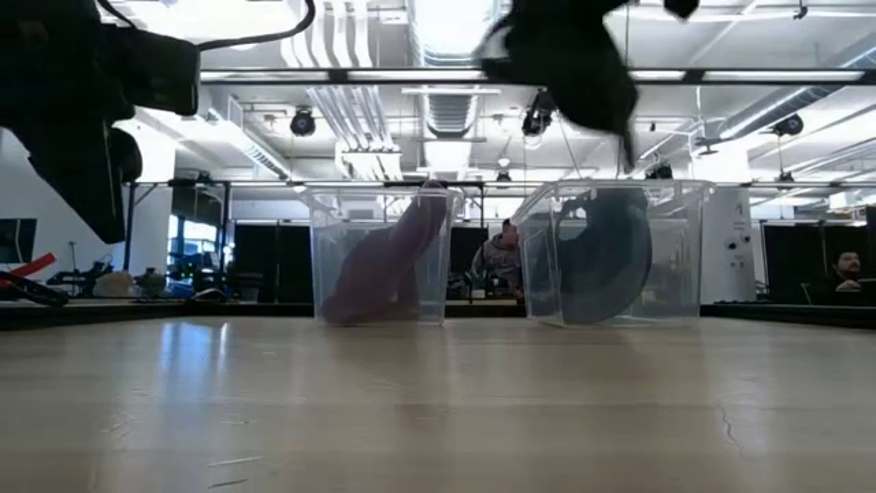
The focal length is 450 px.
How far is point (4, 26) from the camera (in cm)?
22.7
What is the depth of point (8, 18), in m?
0.225
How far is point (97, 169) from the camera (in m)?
0.251
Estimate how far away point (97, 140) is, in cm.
25.2
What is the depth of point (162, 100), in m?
0.326
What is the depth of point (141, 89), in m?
0.314
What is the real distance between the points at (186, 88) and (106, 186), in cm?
10.2
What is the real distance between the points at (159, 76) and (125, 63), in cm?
2.0
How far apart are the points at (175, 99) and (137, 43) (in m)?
0.045
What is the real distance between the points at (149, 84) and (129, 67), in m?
0.017
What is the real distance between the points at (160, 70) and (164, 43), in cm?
1.8
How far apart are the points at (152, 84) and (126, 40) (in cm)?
3.1
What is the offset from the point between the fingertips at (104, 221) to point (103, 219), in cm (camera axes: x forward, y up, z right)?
1.5, 0.2, -1.2
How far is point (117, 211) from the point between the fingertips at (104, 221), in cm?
2.2
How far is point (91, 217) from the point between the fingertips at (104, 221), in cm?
2.2
